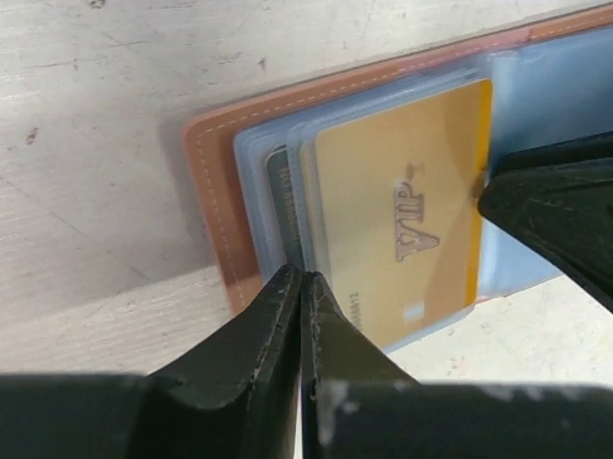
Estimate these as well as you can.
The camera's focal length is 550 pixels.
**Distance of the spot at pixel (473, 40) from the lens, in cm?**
It's about 14.8 cm away.

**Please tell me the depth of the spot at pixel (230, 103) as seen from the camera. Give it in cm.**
It's roughly 13.4 cm from the lens.

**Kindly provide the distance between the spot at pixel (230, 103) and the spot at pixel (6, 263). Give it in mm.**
About 68 mm.

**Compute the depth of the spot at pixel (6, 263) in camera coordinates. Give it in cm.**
Depth: 13.5 cm.

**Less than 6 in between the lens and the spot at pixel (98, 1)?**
yes

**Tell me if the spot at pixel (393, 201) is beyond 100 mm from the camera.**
yes

